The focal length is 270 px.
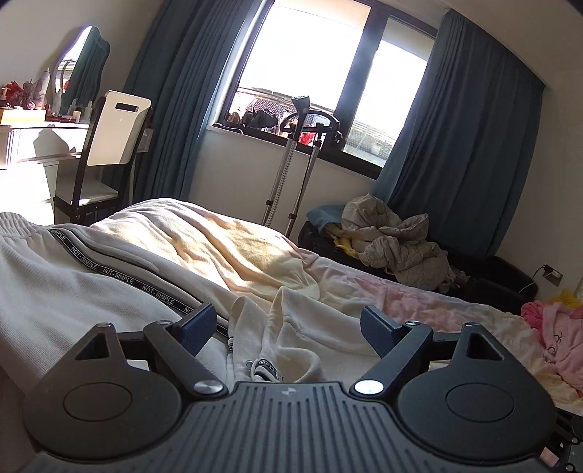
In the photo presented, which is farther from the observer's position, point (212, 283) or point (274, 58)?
point (274, 58)

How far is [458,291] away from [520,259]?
0.78m

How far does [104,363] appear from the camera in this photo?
61mm

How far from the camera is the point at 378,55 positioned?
1559 millimetres

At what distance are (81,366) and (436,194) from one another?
6.442 feet

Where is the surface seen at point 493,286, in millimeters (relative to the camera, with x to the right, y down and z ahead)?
(1068, 225, 1118)

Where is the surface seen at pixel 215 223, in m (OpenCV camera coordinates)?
(-0.149, -0.041, 0.548)

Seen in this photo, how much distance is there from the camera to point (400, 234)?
1324 mm

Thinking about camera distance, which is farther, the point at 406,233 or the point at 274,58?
the point at 274,58

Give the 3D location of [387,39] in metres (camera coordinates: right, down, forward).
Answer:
(0.739, -1.519, 1.511)

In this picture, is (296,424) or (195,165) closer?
(296,424)

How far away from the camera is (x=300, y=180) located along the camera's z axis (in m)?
1.71

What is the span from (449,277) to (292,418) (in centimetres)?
165.7

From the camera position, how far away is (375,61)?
62.08 inches

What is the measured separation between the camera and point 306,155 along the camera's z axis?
66.72 inches

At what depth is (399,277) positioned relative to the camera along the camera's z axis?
1272 mm

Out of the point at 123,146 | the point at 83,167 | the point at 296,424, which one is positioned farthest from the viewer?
the point at 123,146

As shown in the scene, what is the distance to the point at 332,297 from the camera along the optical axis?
1.553ft

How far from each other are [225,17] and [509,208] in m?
2.50

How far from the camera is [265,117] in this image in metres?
1.83

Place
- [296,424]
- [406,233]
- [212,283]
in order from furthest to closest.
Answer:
[406,233] > [212,283] > [296,424]

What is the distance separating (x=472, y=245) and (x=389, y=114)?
3.850 ft

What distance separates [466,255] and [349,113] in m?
1.38
